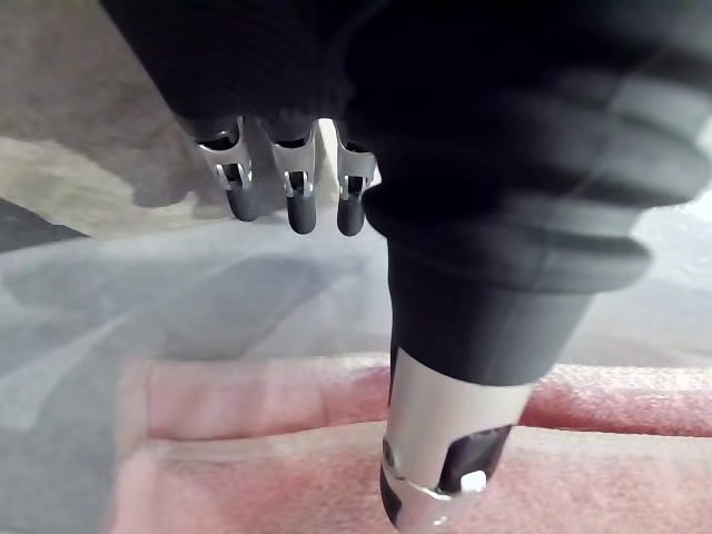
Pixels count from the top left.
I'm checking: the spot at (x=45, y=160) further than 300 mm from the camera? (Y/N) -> N
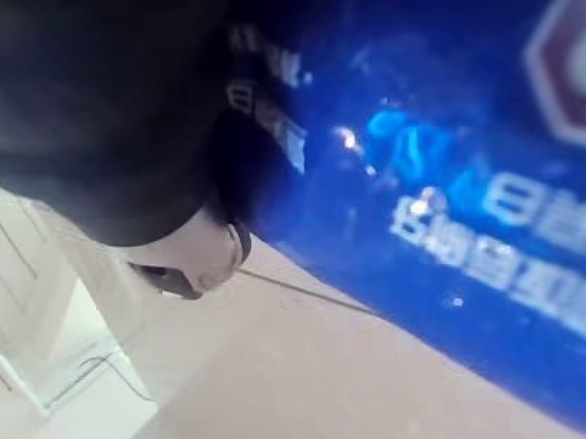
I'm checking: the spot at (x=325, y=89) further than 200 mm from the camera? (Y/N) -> N
